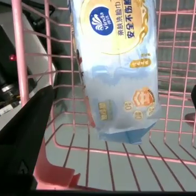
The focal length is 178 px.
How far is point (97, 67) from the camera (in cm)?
16.7
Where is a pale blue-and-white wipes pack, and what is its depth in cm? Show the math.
Position in the image: (116, 65)
Edges: (82, 73), (157, 69)
Apparent size = sqrt((157 - 82)**2 + (73 - 69)**2) = 75 px
Physical size ~ 7.1 cm
Depth = focal length * physical size / apparent size = 178 * 7.1 / 75 = 16.9 cm
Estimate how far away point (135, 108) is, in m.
0.175
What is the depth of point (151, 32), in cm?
16.0
